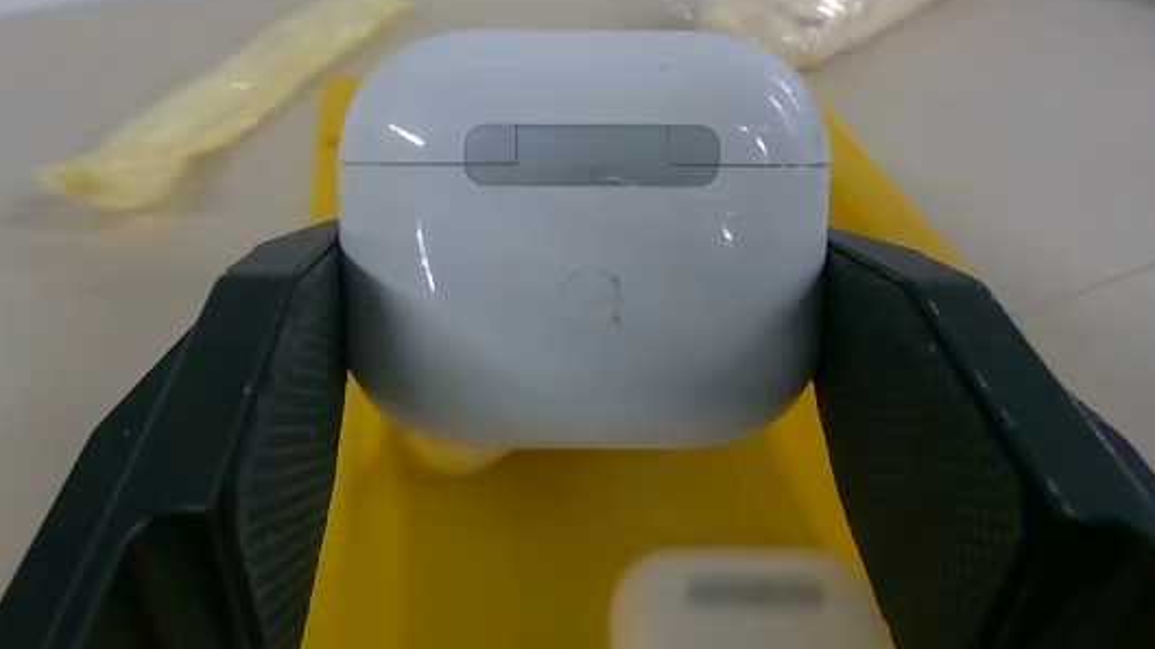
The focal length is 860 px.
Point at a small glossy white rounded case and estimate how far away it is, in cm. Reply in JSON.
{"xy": [586, 210], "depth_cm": 8.6}
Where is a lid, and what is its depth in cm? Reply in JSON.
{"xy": [677, 105], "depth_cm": 8.7}
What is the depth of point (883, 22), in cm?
42.3
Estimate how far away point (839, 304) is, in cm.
8.8
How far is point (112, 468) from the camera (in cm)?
6.1
